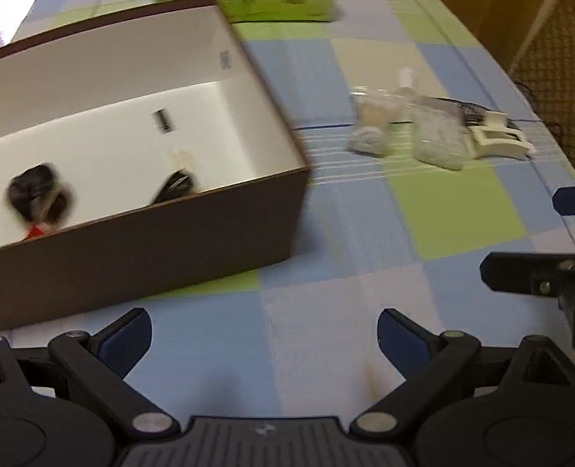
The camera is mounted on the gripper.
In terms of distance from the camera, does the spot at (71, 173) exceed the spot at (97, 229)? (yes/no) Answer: Yes
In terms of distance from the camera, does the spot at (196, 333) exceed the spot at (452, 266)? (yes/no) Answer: No
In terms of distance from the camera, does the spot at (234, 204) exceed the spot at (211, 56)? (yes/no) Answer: No
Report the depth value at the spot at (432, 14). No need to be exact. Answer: Approx. 23 inches
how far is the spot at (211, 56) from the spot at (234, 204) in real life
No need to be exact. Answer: Approx. 10 inches
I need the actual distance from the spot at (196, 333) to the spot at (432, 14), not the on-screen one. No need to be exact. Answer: Approx. 26 inches
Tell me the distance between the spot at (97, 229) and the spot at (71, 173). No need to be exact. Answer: Approx. 8 inches
